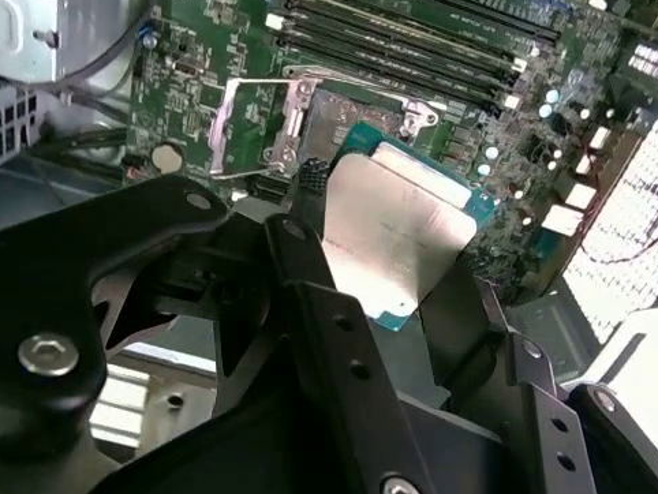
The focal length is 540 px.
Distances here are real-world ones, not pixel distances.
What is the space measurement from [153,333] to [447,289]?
0.080 m

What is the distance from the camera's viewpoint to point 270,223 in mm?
112

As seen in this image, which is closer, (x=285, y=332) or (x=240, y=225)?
(x=285, y=332)

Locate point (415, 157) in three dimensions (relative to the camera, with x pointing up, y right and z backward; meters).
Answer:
(0.023, 0.022, -0.139)

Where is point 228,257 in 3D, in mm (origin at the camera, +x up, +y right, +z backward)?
(-2, -19, -103)

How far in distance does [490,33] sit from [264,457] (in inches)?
12.52

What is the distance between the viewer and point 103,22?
0.352 metres

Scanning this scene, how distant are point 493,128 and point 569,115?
0.158ft

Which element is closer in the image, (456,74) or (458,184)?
(458,184)

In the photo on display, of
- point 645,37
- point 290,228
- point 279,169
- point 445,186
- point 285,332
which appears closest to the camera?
point 285,332

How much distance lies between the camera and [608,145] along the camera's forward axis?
337mm

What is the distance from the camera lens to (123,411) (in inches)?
19.79

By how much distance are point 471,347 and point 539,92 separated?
264 millimetres

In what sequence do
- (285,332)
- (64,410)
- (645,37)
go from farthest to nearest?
(645,37) → (285,332) → (64,410)

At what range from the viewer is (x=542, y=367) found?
0.112 m

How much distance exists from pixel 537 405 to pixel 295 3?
0.289 meters

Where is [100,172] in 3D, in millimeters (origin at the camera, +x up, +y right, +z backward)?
(54, -167, -404)

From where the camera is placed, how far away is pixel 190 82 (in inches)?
13.90

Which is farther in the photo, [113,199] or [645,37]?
[645,37]

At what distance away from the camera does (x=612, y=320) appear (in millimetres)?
290

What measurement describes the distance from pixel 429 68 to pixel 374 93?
0.120 feet

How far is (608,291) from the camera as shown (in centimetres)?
30.0

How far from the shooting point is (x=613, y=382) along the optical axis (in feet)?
0.912
